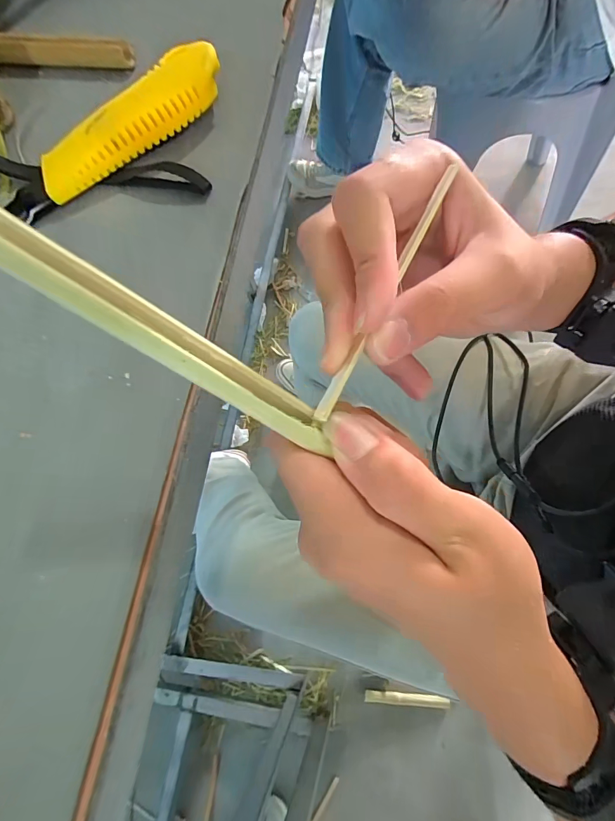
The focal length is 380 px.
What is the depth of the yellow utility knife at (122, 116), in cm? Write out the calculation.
Edges: (47, 196), (218, 57)
Actual span across the view ≈ 12.0 cm
Span in the image = √((218 - 47)² + (196 - 57)²) = 220 px
Depth = focal length · actual span / span in the image = 380 · 12.0 / 220 = 20.7 cm
